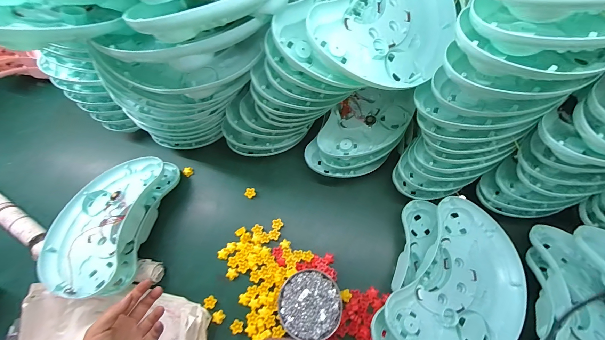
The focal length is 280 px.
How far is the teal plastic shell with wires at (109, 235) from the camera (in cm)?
67.4
